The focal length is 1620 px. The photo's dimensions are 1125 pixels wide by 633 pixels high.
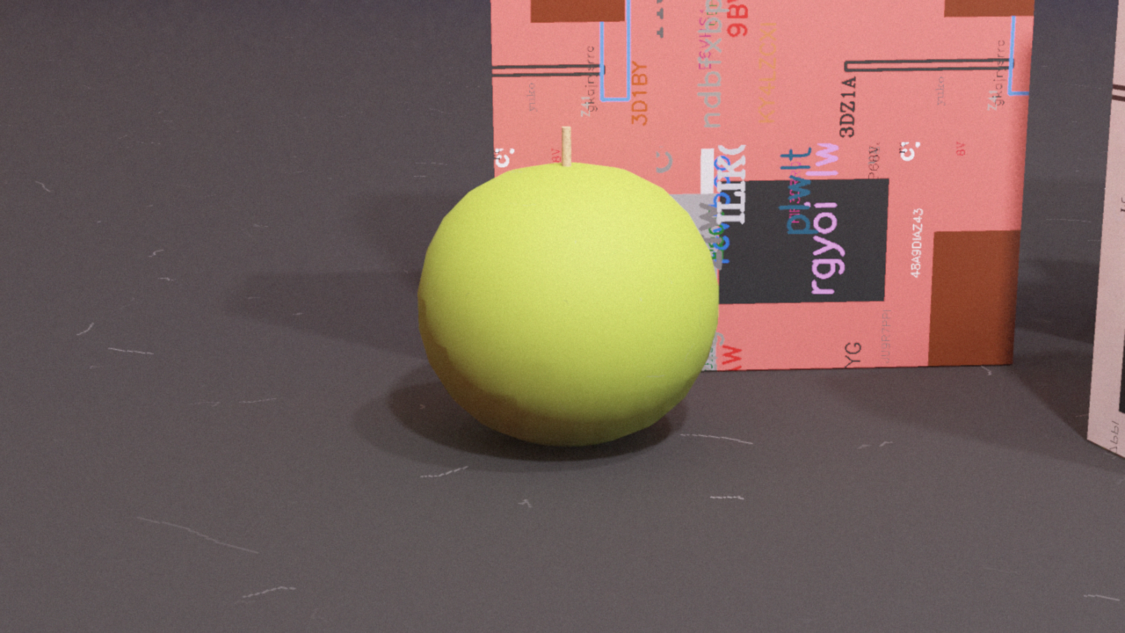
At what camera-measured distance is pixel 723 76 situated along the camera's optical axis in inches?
18.86

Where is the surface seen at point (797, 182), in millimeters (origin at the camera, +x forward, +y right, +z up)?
(488, 71, 40)

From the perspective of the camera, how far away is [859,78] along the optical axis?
1.577 ft

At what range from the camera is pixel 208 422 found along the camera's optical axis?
1.504ft

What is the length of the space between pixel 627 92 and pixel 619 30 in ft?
0.06

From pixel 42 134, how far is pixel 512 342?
2.421 ft

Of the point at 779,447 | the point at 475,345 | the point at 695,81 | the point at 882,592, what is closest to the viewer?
the point at 882,592

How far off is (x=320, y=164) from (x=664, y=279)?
54.3 centimetres

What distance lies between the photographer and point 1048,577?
347 millimetres

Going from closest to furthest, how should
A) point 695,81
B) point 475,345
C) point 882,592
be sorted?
point 882,592
point 475,345
point 695,81

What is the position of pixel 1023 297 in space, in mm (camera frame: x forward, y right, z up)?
(592, 168, 7)

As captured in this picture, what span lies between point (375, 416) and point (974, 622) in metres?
0.20

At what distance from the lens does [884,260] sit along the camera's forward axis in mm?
495

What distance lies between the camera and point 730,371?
50.2 centimetres

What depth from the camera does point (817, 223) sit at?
49.1 centimetres

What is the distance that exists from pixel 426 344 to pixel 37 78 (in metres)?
1.08

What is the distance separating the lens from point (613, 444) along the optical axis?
17.16 inches

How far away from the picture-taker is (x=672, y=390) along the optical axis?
416mm

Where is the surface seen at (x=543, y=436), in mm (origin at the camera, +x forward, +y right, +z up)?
(417, -5, -31)

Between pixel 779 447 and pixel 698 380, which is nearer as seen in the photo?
pixel 779 447

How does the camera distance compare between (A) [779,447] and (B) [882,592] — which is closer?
(B) [882,592]

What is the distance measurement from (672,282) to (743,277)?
3.67 inches
